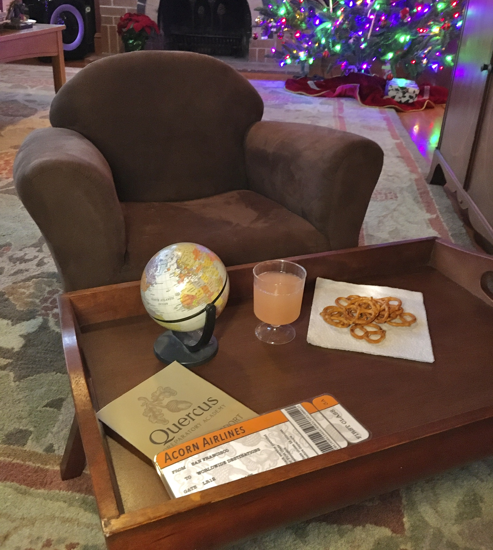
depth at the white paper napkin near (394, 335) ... 81.1 cm
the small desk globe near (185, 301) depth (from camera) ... 73.9 cm
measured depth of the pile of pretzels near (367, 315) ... 82.4 cm
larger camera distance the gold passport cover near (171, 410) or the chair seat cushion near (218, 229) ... the chair seat cushion
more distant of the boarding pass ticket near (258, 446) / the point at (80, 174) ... the point at (80, 174)
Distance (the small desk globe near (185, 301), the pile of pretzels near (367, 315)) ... 21.5 cm
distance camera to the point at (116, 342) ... 80.1 cm
